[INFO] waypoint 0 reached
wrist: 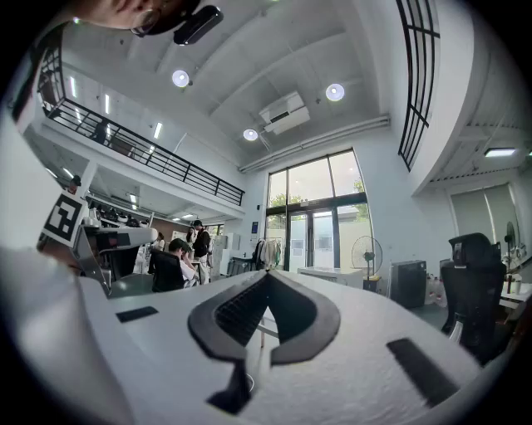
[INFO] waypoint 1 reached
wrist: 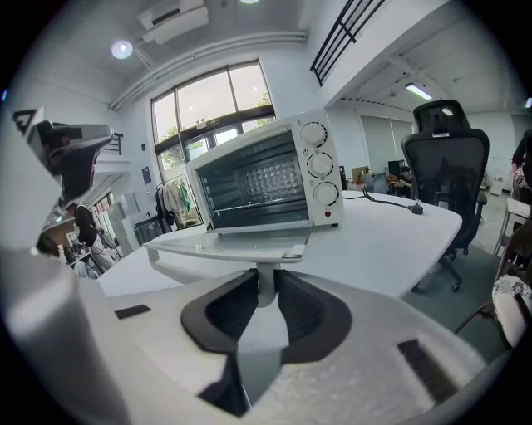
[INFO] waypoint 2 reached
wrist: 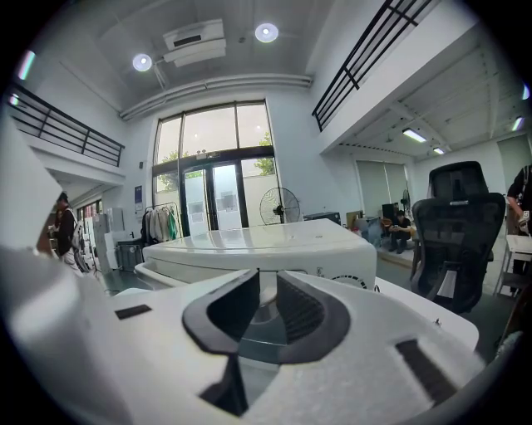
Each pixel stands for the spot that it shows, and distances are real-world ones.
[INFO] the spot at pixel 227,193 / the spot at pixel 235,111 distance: 2.52 m.
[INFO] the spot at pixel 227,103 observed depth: 3.09 m.
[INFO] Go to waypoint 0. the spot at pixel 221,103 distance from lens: 3.83 m.
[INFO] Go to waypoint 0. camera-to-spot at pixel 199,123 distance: 4.29 m.
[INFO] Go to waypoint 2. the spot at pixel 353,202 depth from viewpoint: 3.05 m.
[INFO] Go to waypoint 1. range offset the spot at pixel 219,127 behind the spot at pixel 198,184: 2.38 m.
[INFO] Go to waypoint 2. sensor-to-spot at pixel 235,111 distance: 3.12 m.
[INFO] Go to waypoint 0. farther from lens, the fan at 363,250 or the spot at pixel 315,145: The spot at pixel 315,145.
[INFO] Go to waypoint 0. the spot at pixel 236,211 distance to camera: 5.12 m.
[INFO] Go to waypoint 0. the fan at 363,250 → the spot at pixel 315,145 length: 3.68 m.
